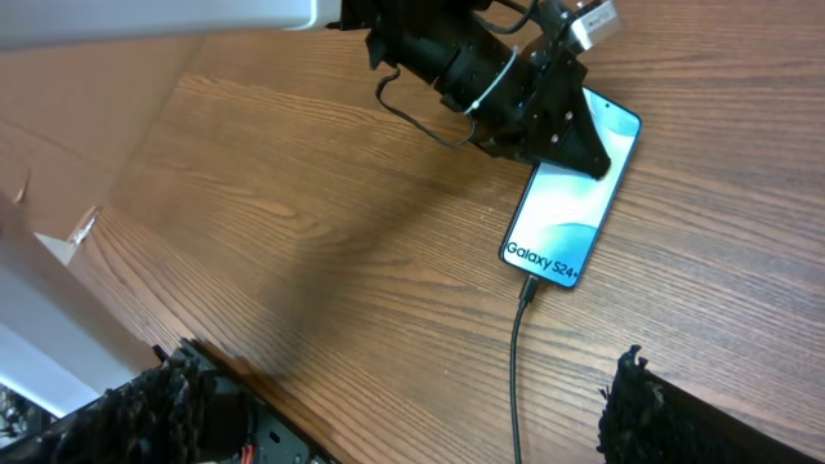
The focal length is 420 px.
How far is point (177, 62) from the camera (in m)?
0.802
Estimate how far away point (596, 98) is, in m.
0.335
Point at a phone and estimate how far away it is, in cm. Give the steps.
Location: (557, 223)
Opposite edges: (534, 170), (610, 203)
Size in the image = √((610 − 534)² + (203 − 170)²) = 83 px
Actual size ≈ 6.9 cm
Distance = focal length × actual size / size in the image = 420 × 6.9 / 83 = 34.9 cm
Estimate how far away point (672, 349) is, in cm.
31.8
